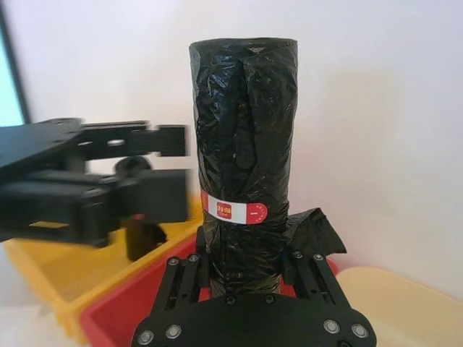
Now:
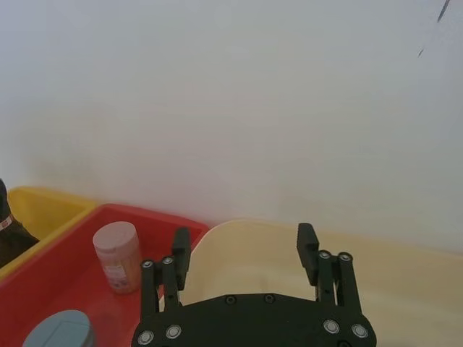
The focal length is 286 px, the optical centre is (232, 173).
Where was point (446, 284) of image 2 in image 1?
out of view
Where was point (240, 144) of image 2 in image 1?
[398, 193]
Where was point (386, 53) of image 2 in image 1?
out of view
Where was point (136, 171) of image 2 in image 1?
hidden
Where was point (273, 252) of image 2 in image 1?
[402, 314]
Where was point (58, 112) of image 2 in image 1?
hidden
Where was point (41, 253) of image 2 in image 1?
[176, 250]
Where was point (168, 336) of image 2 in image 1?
on the gripper
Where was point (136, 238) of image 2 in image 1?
hidden
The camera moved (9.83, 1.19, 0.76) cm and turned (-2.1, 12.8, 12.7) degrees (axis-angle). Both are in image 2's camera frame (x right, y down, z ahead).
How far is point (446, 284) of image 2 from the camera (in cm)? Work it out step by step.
In image 1: out of view, so can't triangulate
Estimated depth ≈ 31.1 cm
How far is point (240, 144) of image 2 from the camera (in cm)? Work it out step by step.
In image 1: (398, 193)
Lens distortion: small
Without the rotation = (398, 193) rotated by (2.1, -12.8, -12.7) degrees = (321, 154)
Disparity in x = 321 - 240 = 81 px
Pixels from centre = 321 - 232 = 89 px
Depth = (focal length × move right - pixels from centre × move ahead) / disparity = (286 × 9.83 - 89 × 0.76) / 81 = (2811.38 - 67.64) / 81 = 2743.74 / 81 = 33.9 cm
